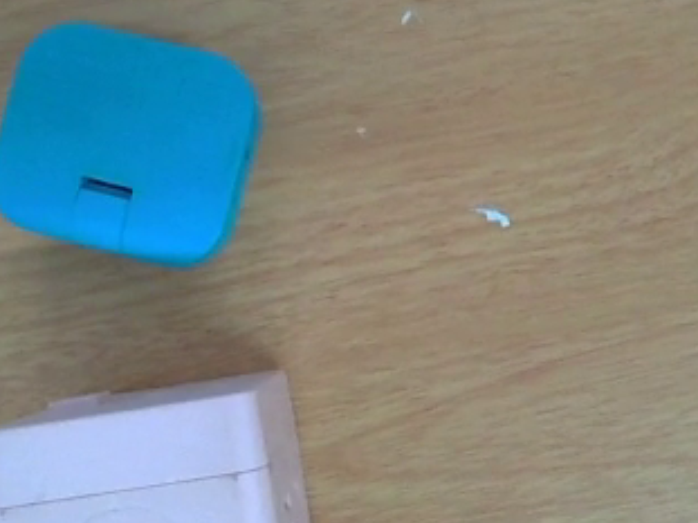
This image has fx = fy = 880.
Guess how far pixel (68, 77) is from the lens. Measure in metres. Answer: Roughly 0.228 metres.
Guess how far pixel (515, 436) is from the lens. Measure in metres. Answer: Roughly 0.235 metres.
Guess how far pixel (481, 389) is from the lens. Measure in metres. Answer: Roughly 0.236 metres.
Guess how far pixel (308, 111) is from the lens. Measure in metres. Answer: Roughly 0.241 metres.
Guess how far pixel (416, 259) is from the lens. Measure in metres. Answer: Roughly 0.238 metres.
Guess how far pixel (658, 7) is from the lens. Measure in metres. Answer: Roughly 0.236 metres.
